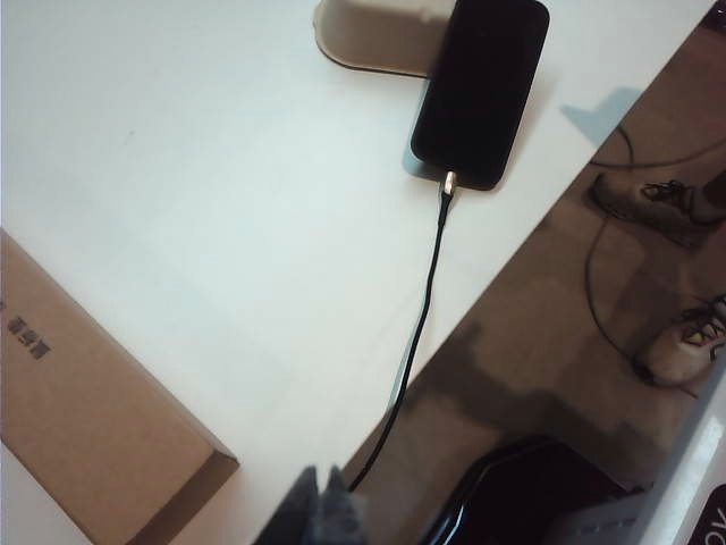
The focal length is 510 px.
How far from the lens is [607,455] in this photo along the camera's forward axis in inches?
39.88

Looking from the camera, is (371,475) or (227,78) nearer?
(227,78)

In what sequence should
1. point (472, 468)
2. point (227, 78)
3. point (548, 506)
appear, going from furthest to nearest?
point (472, 468) > point (548, 506) > point (227, 78)

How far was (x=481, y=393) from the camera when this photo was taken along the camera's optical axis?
104.4 cm

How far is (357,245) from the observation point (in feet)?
1.287

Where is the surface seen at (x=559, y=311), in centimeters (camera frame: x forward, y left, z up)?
(113.4, -41.1, -8.3)

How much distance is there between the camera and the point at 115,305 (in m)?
0.359

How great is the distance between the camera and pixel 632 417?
3.443 ft

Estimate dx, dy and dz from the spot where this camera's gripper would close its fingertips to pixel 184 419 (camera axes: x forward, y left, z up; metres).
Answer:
(0.174, 0.089, -0.038)

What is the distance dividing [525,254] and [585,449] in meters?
0.429

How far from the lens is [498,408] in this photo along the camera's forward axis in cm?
103.3

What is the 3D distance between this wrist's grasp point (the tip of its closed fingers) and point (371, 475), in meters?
0.928

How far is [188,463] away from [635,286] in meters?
1.146

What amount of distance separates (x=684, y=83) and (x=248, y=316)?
60.78 inches

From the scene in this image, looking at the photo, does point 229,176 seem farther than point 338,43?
No

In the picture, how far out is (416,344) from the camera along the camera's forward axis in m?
0.357

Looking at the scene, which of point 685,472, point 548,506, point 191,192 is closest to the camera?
point 685,472

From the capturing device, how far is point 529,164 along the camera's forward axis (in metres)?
0.437

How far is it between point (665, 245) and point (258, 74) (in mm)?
1108

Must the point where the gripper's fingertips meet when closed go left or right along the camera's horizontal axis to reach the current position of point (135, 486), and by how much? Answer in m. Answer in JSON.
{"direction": "left", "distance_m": 0.107}

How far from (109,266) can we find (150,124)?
128 mm

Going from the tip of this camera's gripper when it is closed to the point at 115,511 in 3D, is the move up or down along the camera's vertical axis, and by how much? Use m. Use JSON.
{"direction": "down", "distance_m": 0.076}

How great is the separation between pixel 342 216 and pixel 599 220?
101.2 cm

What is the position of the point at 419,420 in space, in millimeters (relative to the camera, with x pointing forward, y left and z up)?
(1010, -91, -287)

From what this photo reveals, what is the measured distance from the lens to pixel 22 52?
44.4 cm

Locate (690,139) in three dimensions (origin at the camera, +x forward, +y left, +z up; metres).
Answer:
(1.356, -0.832, 0.354)

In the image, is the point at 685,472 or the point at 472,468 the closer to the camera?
the point at 685,472
